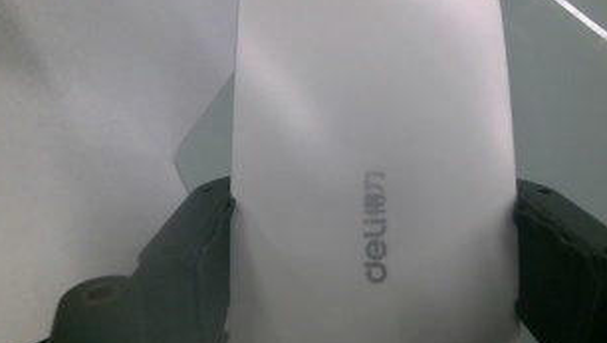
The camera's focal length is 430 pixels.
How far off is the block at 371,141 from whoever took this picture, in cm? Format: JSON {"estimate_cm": 8.9}
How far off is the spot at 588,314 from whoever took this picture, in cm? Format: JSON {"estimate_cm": 6.6}
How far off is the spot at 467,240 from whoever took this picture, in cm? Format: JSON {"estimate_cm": 8.5}
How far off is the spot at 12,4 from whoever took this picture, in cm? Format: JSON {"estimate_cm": 23.7}
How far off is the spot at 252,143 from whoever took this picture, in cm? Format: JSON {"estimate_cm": 9.0}
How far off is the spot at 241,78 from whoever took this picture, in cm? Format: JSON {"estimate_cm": 9.4}
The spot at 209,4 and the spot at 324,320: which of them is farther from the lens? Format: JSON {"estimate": "spot at 209,4"}
